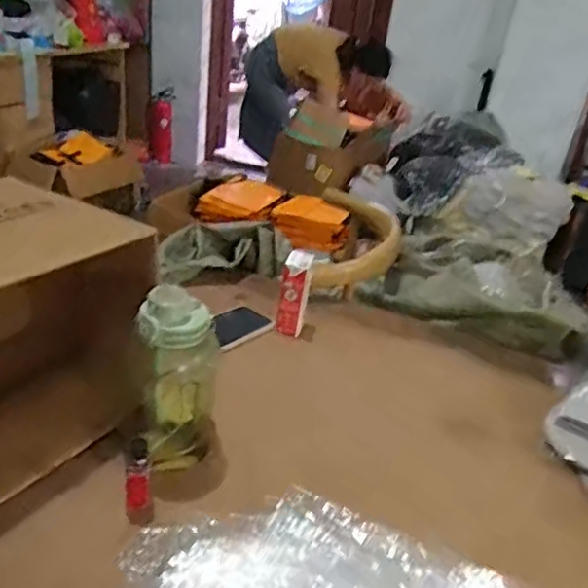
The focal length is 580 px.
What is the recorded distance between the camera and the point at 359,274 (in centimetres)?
119.8

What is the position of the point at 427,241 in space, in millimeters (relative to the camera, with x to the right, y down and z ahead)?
(342, -133, 1488)

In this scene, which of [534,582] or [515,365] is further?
[515,365]

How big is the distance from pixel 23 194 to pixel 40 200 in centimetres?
2.1

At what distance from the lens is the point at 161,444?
66.6 centimetres

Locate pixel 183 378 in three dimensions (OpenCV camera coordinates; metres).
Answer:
(-0.122, 0.093, 0.640)

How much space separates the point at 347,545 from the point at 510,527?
0.771 feet

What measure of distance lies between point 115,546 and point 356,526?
25.2 cm

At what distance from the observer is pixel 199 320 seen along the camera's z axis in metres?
0.623

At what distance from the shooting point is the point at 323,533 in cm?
61.4

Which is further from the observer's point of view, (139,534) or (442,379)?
(442,379)

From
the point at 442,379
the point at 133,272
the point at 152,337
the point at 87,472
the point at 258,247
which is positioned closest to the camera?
the point at 152,337

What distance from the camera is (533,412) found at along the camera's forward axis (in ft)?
2.843

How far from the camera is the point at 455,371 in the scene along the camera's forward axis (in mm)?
940

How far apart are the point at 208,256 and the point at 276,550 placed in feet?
2.182

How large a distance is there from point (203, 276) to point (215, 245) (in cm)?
9.6

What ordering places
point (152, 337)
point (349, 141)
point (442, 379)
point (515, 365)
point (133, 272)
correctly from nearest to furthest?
point (152, 337), point (133, 272), point (442, 379), point (515, 365), point (349, 141)

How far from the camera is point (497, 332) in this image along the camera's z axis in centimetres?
109.4

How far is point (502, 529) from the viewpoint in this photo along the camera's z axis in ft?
2.336

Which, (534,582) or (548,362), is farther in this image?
(548,362)

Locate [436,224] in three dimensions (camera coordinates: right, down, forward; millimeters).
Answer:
(698, -341, 2848)

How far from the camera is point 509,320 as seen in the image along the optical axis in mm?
1102

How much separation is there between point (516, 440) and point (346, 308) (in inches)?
14.98
